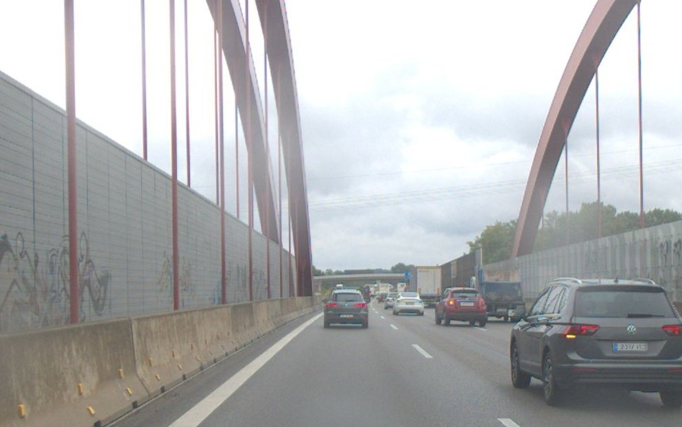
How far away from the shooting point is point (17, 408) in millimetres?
8776

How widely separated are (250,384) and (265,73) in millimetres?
41268

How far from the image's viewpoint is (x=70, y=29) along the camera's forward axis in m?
17.3

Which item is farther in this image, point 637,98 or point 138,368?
point 637,98

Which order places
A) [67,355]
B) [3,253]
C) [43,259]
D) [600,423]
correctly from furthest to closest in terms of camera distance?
[43,259] → [3,253] → [600,423] → [67,355]

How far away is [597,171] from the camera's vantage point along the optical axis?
219ft

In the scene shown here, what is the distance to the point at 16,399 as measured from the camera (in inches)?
345

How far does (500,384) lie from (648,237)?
34824 millimetres

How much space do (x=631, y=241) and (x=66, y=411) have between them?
46.2 meters

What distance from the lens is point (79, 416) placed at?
10.4 m

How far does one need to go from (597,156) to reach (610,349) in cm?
5567

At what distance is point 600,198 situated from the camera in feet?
219

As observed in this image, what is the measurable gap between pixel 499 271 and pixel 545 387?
40.2 m

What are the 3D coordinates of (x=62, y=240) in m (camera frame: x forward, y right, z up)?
(20.85, -5.21, -0.49)

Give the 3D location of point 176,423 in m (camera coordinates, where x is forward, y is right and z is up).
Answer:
(12.08, -1.80, -2.20)

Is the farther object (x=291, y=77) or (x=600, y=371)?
(x=291, y=77)

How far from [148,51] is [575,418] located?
89.8ft

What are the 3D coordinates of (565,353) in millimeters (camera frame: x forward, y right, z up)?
(13777, 2817, -1669)

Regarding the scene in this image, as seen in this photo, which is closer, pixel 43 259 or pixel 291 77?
pixel 43 259

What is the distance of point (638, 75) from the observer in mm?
57153

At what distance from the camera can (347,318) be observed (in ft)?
133

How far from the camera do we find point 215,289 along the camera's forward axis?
43420 millimetres

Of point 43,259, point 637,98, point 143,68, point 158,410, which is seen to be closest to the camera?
point 158,410
